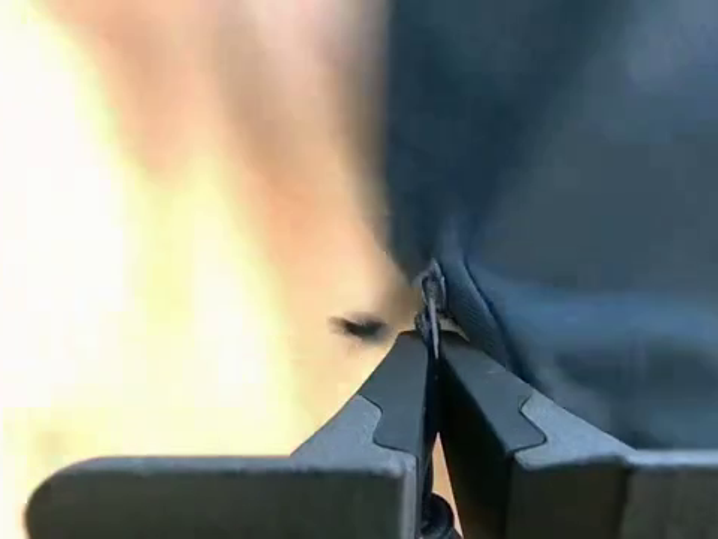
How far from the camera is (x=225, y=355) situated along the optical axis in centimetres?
17.5

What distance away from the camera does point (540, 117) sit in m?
0.153

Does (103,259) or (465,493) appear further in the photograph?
(103,259)

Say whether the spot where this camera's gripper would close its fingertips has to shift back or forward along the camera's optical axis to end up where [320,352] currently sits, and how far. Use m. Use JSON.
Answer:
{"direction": "forward", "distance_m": 0.065}

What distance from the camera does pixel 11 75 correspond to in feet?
0.782

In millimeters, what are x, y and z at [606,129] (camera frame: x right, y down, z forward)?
(82, -46, 154)

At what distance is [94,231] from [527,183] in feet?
0.549

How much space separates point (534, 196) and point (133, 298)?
14.9cm

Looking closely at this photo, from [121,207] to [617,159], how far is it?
18.9 centimetres

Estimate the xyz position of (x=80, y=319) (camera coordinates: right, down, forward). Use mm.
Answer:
(-103, 19, 185)

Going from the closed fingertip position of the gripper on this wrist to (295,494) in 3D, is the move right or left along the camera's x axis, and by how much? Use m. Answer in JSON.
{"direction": "left", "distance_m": 0.021}

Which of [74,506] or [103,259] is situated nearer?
[74,506]

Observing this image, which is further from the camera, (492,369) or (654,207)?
(654,207)

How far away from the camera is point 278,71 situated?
228 mm

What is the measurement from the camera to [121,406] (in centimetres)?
17.1

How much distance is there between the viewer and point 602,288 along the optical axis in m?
0.150

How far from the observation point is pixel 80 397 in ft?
0.568

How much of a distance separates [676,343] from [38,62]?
298 mm

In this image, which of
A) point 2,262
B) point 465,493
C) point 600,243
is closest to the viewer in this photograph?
point 465,493

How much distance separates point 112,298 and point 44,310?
26 millimetres

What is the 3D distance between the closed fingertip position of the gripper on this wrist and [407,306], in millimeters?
70

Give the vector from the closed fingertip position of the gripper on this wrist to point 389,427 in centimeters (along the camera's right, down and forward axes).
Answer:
(-1.3, 0.2, -4.5)

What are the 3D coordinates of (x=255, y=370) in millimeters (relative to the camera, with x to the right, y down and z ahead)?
(-36, 36, 172)

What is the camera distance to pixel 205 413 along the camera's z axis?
168mm

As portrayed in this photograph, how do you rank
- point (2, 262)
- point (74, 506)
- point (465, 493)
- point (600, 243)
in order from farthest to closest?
1. point (2, 262)
2. point (600, 243)
3. point (465, 493)
4. point (74, 506)

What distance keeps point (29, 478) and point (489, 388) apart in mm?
164

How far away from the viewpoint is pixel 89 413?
170 millimetres
